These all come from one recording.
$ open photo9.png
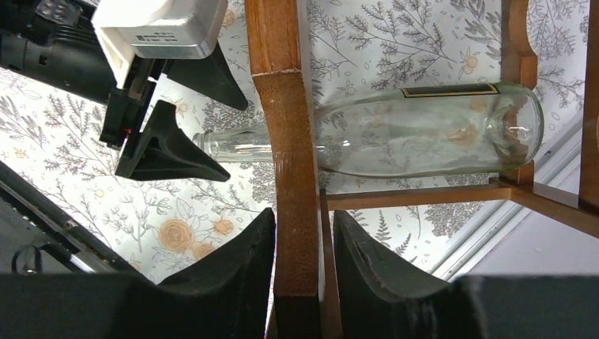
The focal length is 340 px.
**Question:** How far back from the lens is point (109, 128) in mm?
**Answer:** 239

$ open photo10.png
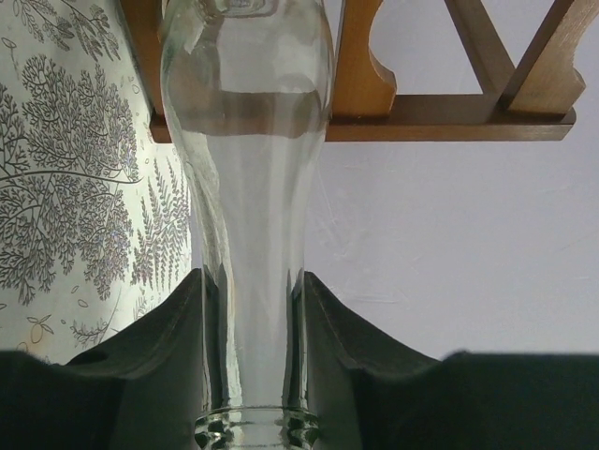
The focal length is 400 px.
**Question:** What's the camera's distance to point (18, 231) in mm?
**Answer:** 122

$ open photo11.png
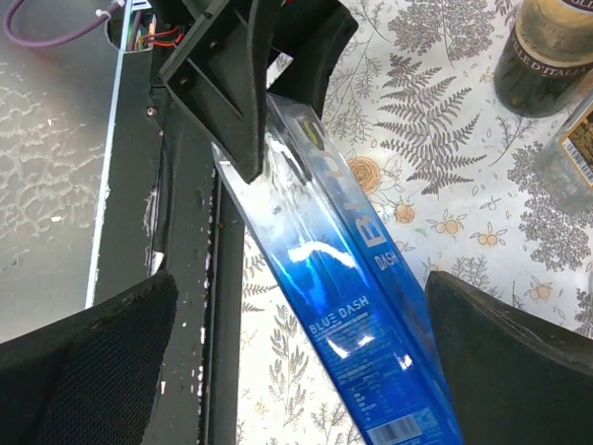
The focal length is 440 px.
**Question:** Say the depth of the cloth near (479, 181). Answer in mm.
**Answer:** 405

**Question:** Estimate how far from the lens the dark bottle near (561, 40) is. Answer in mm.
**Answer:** 307

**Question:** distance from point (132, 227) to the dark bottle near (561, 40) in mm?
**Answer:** 411

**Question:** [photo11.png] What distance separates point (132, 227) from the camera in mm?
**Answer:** 456

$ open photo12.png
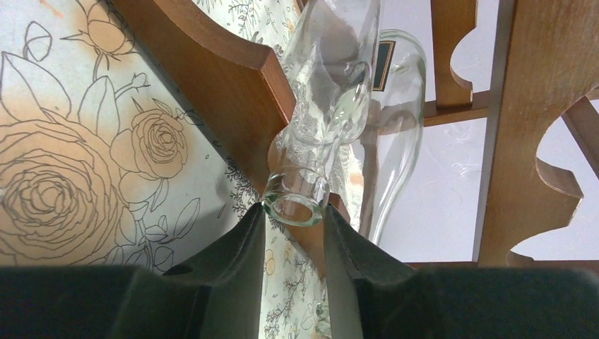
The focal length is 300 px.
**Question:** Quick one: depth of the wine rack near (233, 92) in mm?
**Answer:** 117

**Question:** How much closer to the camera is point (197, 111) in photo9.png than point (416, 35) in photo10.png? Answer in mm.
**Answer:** 97

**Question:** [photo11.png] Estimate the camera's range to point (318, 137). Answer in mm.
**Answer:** 286

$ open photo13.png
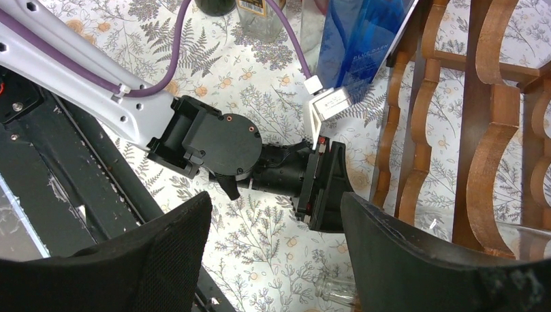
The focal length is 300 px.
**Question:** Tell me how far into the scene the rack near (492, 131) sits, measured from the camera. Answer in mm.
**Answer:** 167

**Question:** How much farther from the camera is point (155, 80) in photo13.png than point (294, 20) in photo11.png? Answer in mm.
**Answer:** 190

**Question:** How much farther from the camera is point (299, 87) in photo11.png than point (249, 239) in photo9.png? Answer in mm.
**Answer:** 209

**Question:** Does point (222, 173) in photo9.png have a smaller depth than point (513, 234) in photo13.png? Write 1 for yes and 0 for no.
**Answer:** 1

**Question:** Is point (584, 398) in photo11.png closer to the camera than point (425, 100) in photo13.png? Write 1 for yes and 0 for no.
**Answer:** 1

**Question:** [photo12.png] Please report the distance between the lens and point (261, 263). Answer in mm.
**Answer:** 129

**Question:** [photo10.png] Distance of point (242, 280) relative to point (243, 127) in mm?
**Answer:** 48

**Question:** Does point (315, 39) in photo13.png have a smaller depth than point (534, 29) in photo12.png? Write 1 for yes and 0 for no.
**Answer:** 0

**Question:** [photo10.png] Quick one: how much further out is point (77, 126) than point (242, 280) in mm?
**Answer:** 36

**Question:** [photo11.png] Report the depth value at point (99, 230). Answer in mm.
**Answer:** 462

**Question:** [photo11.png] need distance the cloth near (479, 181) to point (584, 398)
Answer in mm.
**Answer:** 369

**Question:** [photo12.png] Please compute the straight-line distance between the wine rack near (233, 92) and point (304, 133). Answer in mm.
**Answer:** 45

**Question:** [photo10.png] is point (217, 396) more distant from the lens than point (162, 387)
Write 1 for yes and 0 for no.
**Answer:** 1

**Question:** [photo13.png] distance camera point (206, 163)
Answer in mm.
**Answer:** 279

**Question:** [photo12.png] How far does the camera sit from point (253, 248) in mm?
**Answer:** 102

